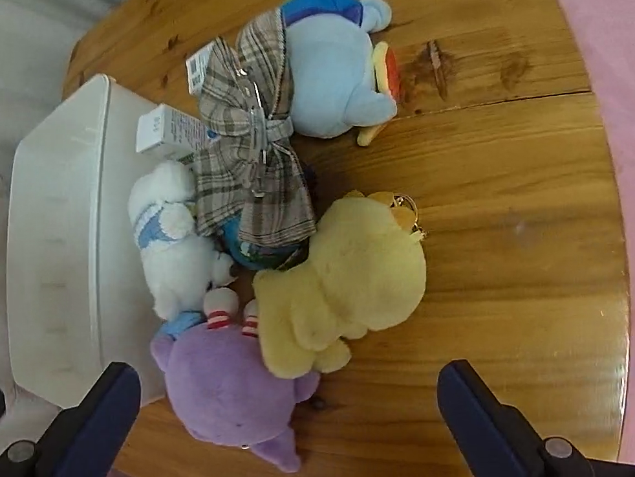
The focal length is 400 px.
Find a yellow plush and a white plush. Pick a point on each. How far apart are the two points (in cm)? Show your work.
Yellow plush: at (360, 281), depth ≈ 21.3 cm
White plush: at (184, 263), depth ≈ 26.9 cm
Offset in the image plane ≈ 11.0 cm
Depth offset = 26.9 - 21.3 = 5.6 cm
Straight-line distance = sqrt(offset in the image plane^2 + depth offset^2) = sqrt(11.0^2 + 5.6^2) = 12.3 cm
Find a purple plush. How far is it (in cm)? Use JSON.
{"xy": [224, 395], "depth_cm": 23.1}
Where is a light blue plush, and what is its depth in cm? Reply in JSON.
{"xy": [328, 50], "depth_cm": 22.7}
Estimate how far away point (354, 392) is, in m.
0.268
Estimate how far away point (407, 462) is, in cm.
24.0
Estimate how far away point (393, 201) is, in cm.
23.5
